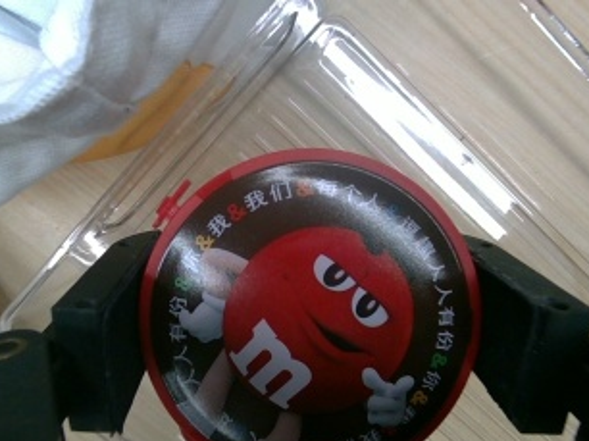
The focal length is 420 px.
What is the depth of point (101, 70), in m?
0.067
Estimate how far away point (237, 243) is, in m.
0.068
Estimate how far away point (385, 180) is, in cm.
6.8
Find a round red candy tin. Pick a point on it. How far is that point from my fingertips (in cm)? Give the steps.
Where the fingertips would meet: at (295, 262), depth ≈ 11.2 cm
Round red candy tin: at (308, 309), depth ≈ 6.8 cm
Ahead = object depth - fingertip depth = 6.8 - 11.2 = -4.4 cm
Right of the fingertips ≈ -0.1 cm
Down from the fingertips ≈ 0.4 cm
Straight-line distance = √(ahead² + right² + down²) = √((-4.4)² + (-0.1)² + 0.4²) = 4.4 cm
